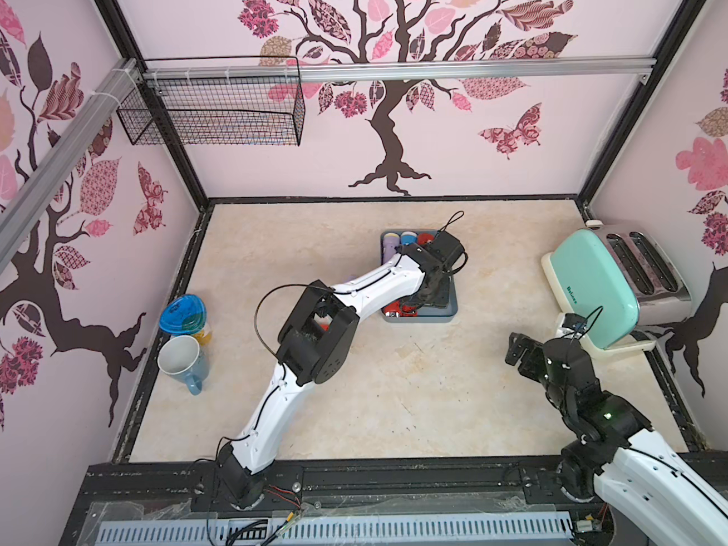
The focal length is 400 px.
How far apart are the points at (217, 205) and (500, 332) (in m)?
0.895
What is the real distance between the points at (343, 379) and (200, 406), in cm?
30.2
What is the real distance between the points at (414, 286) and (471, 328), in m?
0.331
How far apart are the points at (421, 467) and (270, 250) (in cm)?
65.2
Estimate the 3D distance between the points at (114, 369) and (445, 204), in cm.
94.2
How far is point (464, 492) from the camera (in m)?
0.747
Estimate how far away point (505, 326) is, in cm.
96.3
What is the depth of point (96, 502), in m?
0.737
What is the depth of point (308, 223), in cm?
119.0
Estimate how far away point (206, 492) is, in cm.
74.0
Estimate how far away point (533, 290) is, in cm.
104.7
